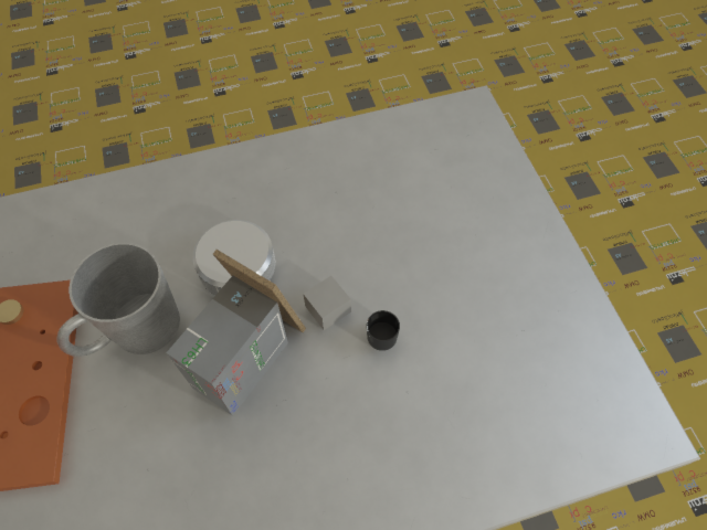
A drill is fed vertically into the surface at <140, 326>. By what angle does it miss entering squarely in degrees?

About 86°.

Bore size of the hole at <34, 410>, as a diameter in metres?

About 0.029 metres.

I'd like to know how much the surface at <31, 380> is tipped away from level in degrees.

About 0°.

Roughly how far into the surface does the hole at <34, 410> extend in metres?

About 0.006 metres.

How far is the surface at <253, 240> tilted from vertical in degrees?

About 90°.

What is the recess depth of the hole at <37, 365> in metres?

About 0.006 metres.

